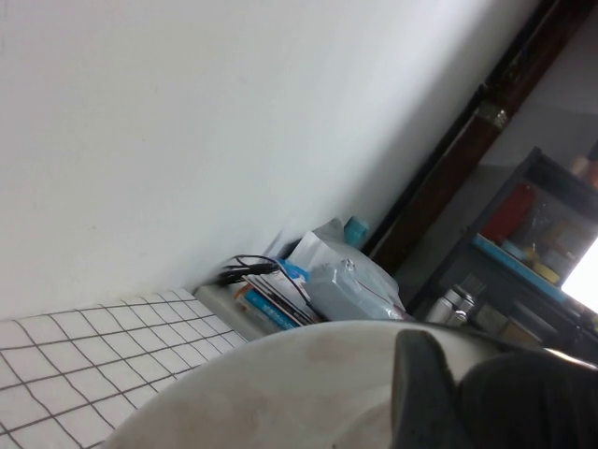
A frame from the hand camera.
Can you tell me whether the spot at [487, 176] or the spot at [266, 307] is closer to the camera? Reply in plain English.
The spot at [266, 307], by the look of it.
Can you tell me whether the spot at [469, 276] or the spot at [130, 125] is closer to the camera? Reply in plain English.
The spot at [130, 125], by the look of it.
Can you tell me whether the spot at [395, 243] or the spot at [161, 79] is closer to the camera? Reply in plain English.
The spot at [161, 79], by the look of it.
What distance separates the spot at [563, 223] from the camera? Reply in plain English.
Looks like 183cm.
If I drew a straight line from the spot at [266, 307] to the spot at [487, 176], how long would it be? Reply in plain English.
The distance is about 131cm.
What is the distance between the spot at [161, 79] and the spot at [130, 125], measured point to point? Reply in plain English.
Around 5cm.
